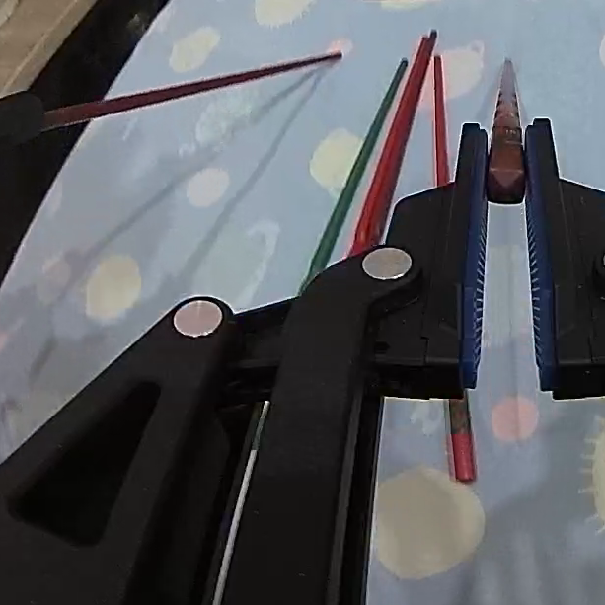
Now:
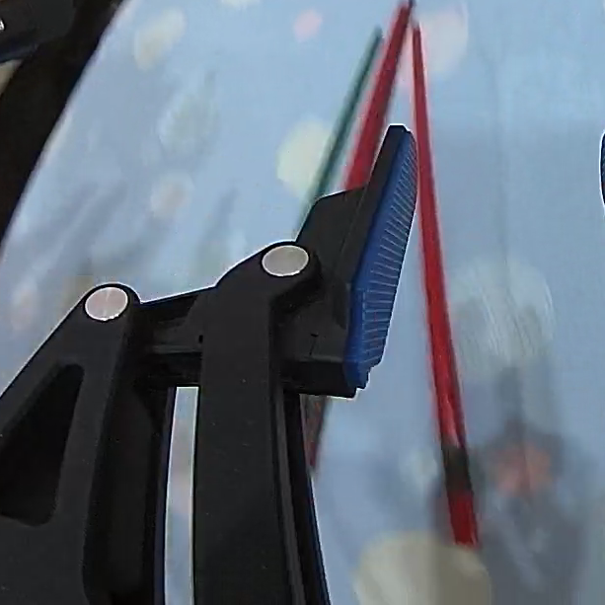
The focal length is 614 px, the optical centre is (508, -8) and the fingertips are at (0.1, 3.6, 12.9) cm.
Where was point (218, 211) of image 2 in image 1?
[254, 202]
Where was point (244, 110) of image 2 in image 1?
[277, 117]
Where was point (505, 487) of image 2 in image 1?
[500, 432]
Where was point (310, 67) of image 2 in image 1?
[340, 85]
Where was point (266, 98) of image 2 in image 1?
[299, 108]
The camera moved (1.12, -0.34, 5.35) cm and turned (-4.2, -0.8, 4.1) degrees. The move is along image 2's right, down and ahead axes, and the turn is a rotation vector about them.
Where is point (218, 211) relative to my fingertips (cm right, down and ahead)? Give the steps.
Match in image 1: (254, 202)
Lens distortion: too large to triangulate
Depth ≈ 25.8 cm
Right of the camera ≈ -14.0 cm
Down from the camera ≈ 10.5 cm
From the fingertips = (right, down, depth) - fingertips = (-14.0, 10.5, 25.8) - (0.1, 3.6, 12.9) = (-14.1, 6.9, 12.9) cm
Would the fingertips close on that exact spot? no
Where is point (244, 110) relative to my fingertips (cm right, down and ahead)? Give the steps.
Match in image 1: (277, 117)
Lens distortion: too large to triangulate
Depth ≈ 30.4 cm
Right of the camera ≈ -14.2 cm
Down from the camera ≈ 6.3 cm
From the fingertips = (right, down, depth) - fingertips = (-14.2, 6.3, 30.4) - (0.1, 3.6, 12.9) = (-14.3, 2.7, 17.5) cm
Would the fingertips close on that exact spot? no
